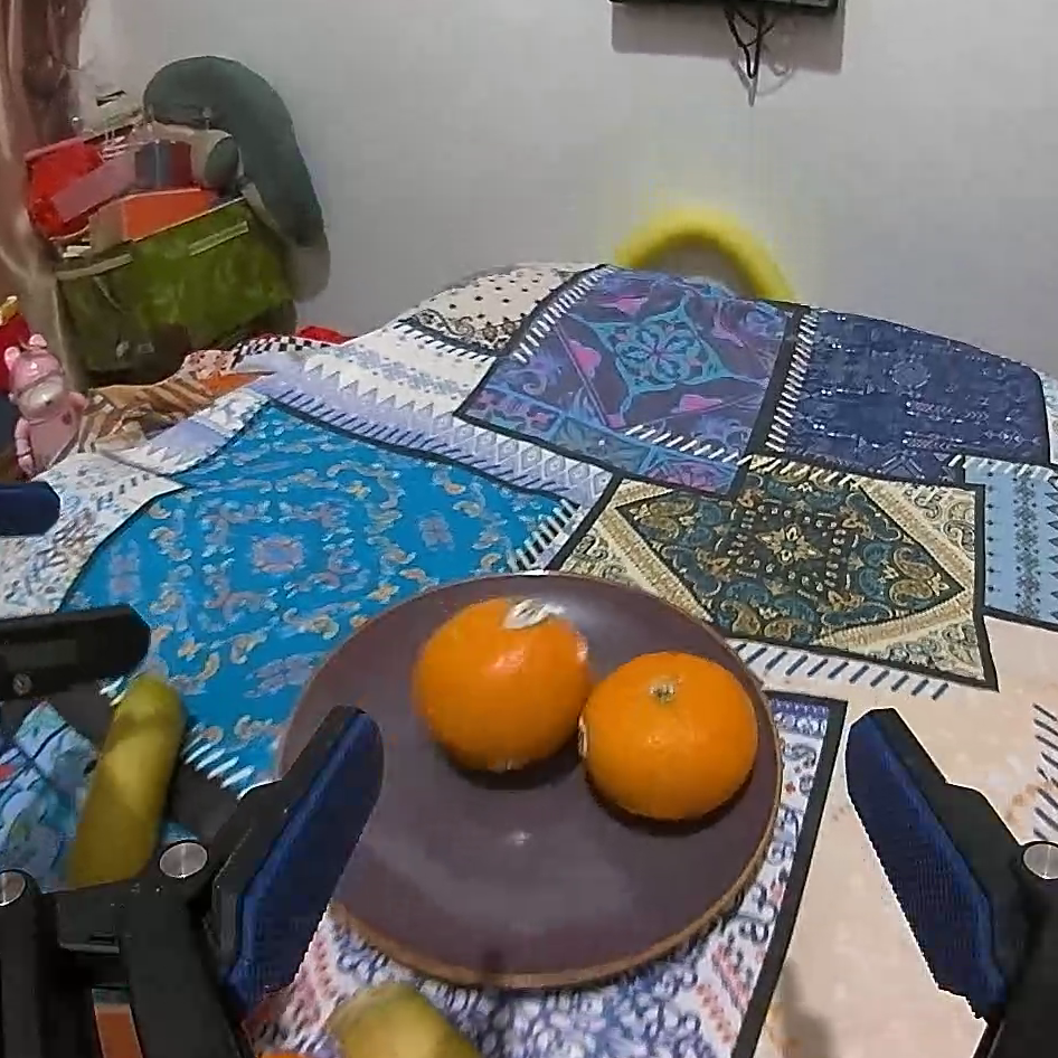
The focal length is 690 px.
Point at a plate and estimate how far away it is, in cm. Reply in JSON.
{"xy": [520, 923], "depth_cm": 20.9}
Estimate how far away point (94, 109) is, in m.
1.193
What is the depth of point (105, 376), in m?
1.296
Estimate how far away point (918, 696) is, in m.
0.294
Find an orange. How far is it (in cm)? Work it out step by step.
Position in the image: (671, 733)
Edges: (579, 737), (759, 737)
Apparent span = 759 − 579 = 180 px
True span ≈ 6.4 cm
Depth = focal length × true span / apparent span = 690 × 6.4 / 180 = 24.5 cm
